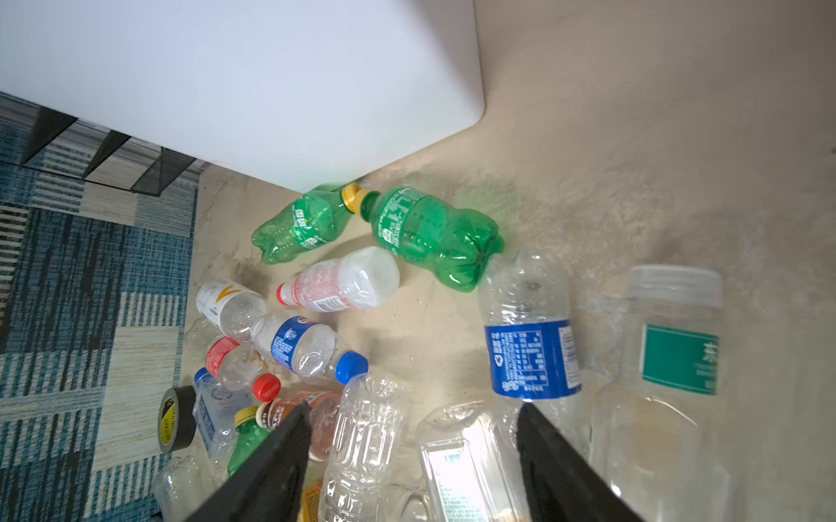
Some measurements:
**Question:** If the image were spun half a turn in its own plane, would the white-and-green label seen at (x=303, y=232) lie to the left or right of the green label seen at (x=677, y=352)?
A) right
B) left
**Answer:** A

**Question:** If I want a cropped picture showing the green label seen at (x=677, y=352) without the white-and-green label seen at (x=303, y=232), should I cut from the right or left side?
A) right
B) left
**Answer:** B

